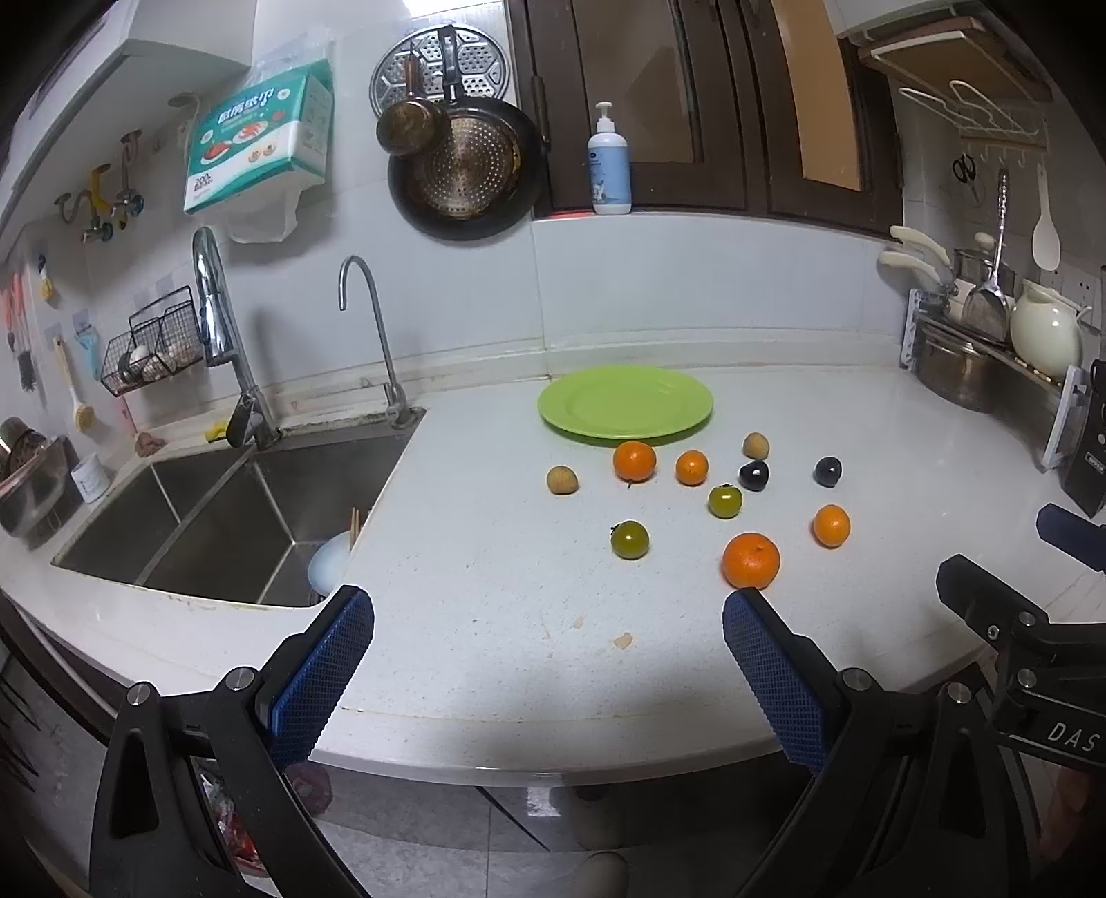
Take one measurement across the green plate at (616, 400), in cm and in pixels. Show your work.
Real size ≈ 21.6 cm
Edges: (538, 405), (712, 399)
Apparent size = sqrt((712 - 538)^2 + (405 - 399)^2) = 174 px
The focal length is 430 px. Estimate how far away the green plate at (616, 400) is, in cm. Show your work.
Distance = focal length * real size / apparent size = 430 * 21.6 / 174 = 53.4 cm
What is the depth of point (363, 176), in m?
0.478
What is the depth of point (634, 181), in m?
0.551
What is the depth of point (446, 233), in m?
0.524
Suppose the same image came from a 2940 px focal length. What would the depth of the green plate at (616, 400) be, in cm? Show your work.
Distance = focal length * real size / apparent size = 2940 * 21.6 / 174 = 365.0 cm
